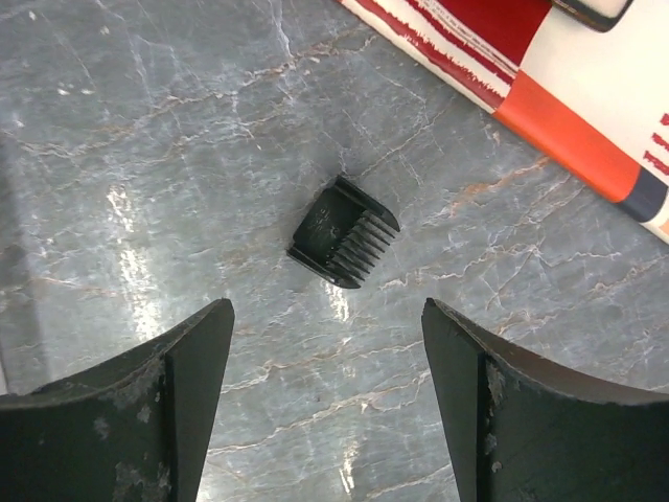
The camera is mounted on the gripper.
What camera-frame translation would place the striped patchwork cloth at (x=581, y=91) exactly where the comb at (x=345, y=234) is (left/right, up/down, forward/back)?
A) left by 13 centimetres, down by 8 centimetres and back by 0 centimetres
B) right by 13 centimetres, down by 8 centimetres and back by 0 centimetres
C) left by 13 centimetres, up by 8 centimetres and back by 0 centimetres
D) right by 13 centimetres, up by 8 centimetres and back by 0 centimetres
A
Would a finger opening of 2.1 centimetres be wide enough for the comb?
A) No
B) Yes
A
